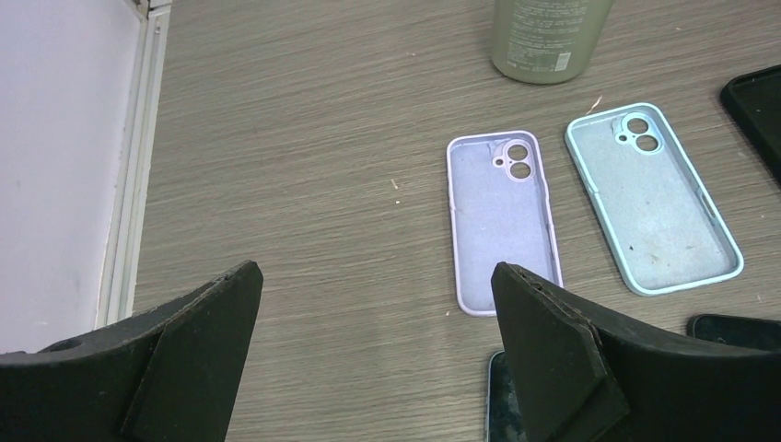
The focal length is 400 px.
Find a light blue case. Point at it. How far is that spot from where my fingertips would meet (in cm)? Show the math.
Where the fingertips would meet: at (381, 271), depth ≈ 14.9 cm
Light blue case: at (676, 252), depth ≈ 28.6 cm
Forward = object depth - fingertip depth = 28.6 - 14.9 = 13.7 cm
Right of the fingertips ≈ 21.0 cm
Down from the fingertips ≈ 0.4 cm
Total distance = sqrt(forward^2 + right^2 + down^2) = sqrt(13.7^2 + 21.0^2 + 0.4^2) = 25.1 cm
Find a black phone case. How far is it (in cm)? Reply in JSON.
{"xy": [752, 91], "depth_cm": 32.0}
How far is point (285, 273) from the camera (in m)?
0.332
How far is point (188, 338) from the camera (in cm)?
9.2
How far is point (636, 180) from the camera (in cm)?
31.0
